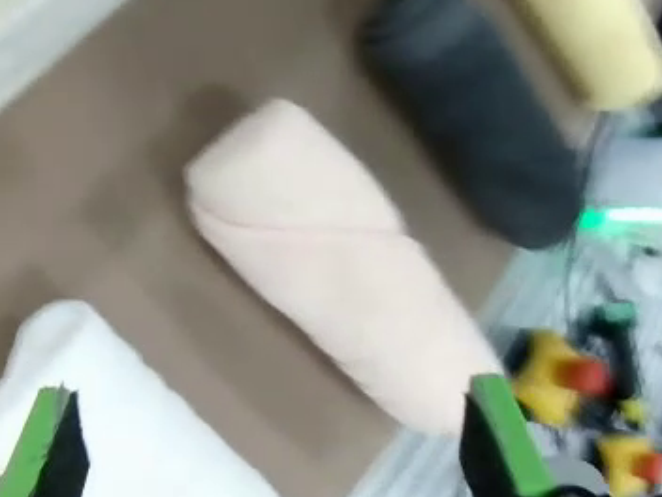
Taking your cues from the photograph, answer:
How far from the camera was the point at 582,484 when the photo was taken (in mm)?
103

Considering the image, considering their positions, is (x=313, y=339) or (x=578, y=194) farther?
(x=578, y=194)

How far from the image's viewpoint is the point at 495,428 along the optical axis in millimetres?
121

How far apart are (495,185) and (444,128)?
51 millimetres

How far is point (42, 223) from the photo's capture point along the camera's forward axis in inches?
12.23

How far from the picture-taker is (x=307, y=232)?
0.325 metres

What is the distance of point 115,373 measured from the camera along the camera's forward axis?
10.49 inches

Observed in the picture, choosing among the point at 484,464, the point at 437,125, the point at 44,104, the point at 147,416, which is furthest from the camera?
the point at 437,125

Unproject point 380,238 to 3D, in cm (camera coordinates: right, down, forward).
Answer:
(2.5, -0.5, 33.9)

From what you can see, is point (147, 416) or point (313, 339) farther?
point (313, 339)

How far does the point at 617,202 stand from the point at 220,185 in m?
0.626

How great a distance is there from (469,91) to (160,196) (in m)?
0.190

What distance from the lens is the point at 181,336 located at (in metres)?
0.350

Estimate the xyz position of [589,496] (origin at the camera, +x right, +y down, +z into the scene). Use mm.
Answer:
(42, 40, 100)

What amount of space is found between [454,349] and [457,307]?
0.024 metres

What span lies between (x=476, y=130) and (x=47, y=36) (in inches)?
10.33

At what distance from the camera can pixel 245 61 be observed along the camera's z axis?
0.379 metres

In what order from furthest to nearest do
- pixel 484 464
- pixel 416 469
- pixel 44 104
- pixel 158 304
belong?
pixel 416 469 → pixel 158 304 → pixel 44 104 → pixel 484 464

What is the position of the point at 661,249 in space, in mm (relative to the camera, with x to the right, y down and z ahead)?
(419, 6, 799)

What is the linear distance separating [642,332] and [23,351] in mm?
827

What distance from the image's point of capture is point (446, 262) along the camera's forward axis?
0.462 metres

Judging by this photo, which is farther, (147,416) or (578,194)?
(578,194)

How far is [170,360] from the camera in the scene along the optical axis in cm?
34.6
